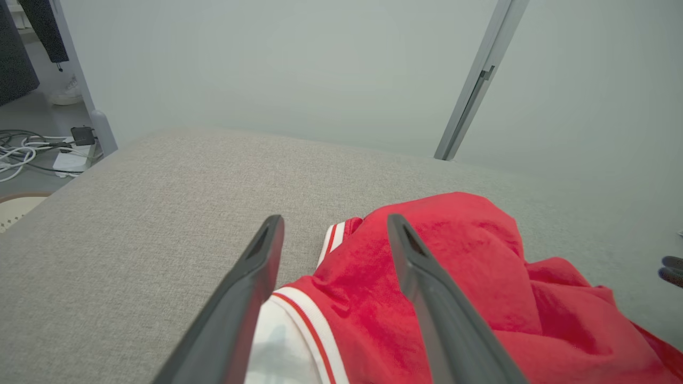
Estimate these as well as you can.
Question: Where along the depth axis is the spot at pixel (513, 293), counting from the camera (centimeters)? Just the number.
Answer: 17.4

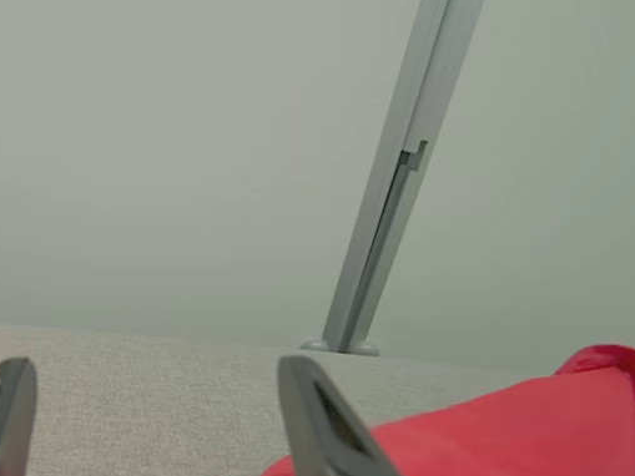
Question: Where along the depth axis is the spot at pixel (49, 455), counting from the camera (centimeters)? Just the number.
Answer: 27.2

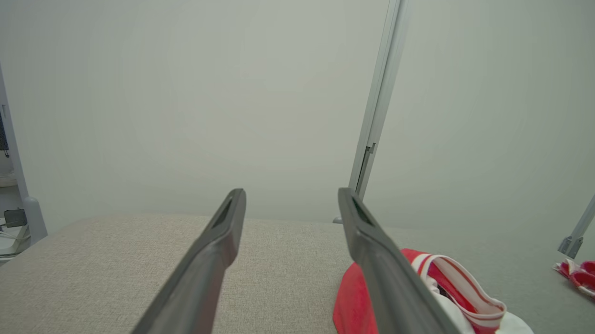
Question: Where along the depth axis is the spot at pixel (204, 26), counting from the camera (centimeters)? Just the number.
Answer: 55.4

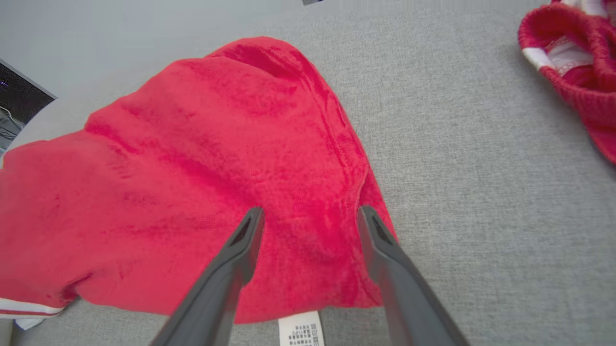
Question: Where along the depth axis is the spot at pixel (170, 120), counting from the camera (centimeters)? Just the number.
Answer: 18.9

